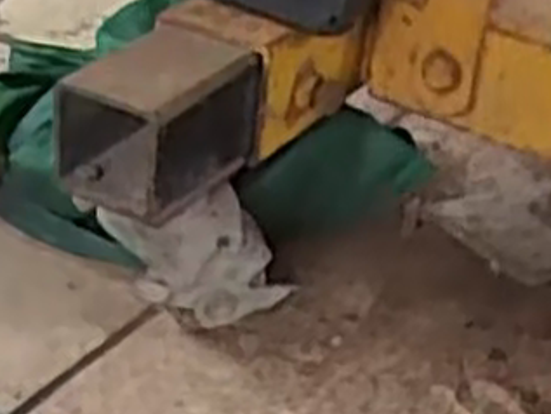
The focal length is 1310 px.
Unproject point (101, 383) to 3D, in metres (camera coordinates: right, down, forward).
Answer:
(-0.094, 0.096, 0.700)

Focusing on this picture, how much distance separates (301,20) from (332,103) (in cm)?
6.7

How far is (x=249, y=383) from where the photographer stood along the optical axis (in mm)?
713

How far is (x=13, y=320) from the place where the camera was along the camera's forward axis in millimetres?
732

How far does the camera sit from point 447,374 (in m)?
0.742

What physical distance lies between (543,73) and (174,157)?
0.212 meters

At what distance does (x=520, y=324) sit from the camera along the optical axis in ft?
2.595

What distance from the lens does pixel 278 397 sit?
703 millimetres

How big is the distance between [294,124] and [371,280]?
122 mm

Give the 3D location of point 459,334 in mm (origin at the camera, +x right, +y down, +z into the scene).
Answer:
(108, 76, 781)

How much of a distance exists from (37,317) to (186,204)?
123 millimetres

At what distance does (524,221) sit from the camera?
2.912 ft

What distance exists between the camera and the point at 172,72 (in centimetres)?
67.0

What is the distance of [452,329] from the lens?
2.572 ft

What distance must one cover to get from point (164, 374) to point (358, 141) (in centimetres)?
19.8

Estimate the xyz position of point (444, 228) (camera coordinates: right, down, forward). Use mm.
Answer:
(109, 15, 867)

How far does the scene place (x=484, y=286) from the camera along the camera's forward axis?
81.9 centimetres
